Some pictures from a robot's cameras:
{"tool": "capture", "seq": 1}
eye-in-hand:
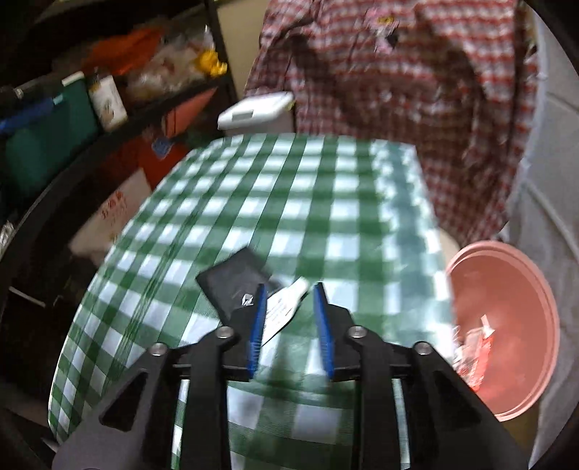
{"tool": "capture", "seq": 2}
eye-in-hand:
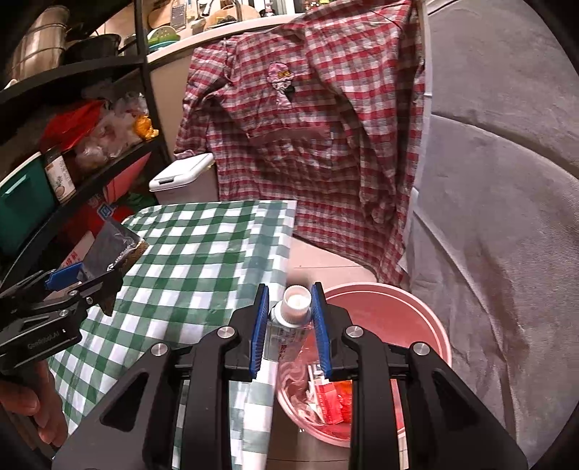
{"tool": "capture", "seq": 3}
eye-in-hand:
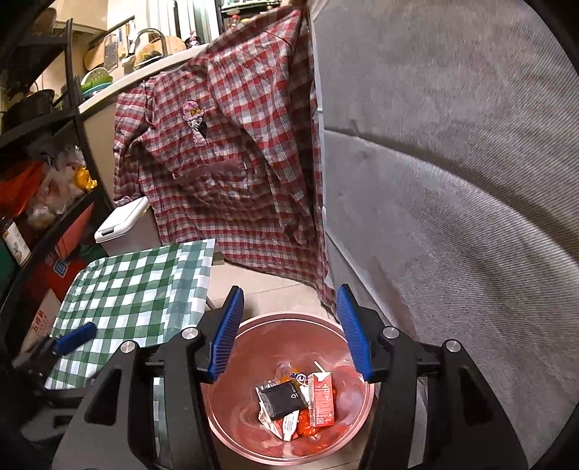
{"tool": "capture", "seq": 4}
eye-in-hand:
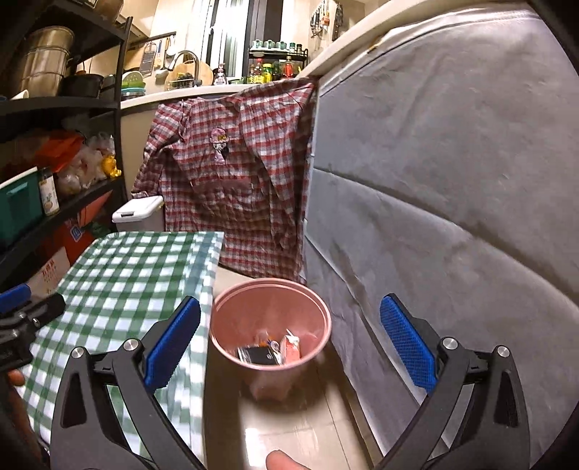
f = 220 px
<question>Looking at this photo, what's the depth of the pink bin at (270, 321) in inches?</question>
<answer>about 22.5 inches</answer>
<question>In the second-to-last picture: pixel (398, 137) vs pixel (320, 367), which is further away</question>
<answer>pixel (320, 367)</answer>
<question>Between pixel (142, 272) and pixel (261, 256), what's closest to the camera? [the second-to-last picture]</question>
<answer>pixel (142, 272)</answer>
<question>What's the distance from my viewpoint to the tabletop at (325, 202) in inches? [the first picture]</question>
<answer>about 11.1 inches</answer>
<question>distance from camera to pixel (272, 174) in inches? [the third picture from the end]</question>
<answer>about 31.1 inches</answer>
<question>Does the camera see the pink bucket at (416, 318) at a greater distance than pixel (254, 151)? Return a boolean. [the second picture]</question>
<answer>false</answer>
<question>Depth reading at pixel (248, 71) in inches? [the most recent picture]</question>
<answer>about 46.9 inches</answer>
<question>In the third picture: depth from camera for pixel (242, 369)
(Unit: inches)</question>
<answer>about 14.3 inches</answer>
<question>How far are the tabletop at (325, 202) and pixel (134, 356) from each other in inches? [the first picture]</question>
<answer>about 11.6 inches</answer>
